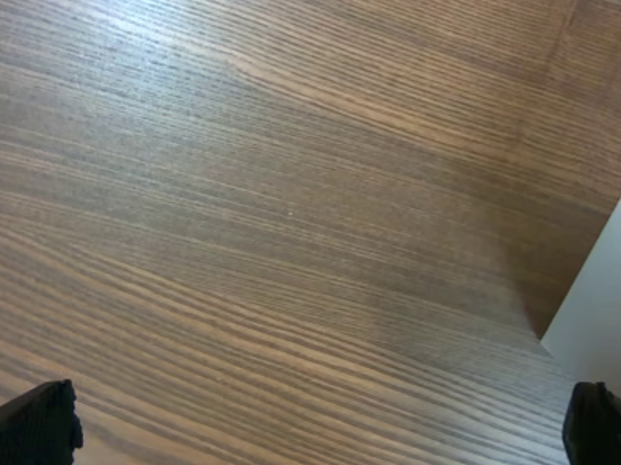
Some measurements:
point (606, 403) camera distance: 8.2 centimetres.
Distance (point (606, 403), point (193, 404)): 27.6 centimetres.
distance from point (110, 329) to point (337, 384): 14.2 centimetres.
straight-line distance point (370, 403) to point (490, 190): 14.7 centimetres.
